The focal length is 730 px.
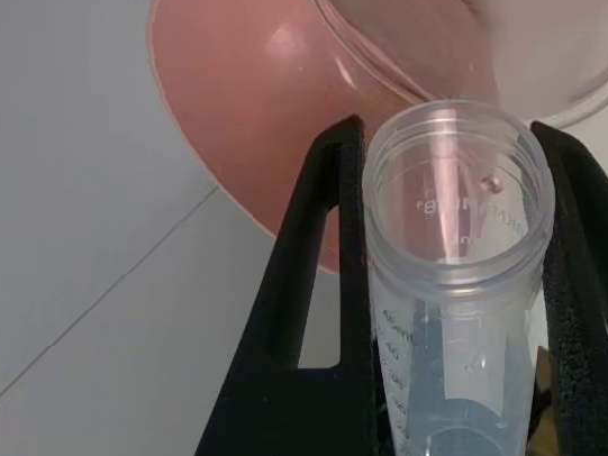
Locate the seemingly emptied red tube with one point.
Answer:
(455, 219)

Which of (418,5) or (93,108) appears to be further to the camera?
(93,108)

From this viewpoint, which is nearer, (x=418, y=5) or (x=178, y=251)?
(x=418, y=5)

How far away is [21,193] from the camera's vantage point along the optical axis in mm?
366

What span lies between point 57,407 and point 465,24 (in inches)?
13.96

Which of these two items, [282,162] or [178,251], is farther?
[178,251]

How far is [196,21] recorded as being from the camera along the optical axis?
11.32 inches

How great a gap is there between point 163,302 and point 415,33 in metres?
0.334

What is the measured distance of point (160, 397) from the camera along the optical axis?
578 mm

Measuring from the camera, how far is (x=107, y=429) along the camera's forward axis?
1.755ft

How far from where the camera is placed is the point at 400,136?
0.120 m

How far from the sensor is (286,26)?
308 mm

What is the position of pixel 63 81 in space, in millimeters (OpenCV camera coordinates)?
(-111, -70, 351)

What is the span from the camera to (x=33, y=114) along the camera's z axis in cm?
34.7

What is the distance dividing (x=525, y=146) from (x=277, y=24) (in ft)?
0.699

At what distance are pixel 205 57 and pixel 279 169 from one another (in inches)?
2.46

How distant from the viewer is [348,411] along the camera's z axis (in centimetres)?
7.6

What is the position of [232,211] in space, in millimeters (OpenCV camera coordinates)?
(-50, -13, 539)
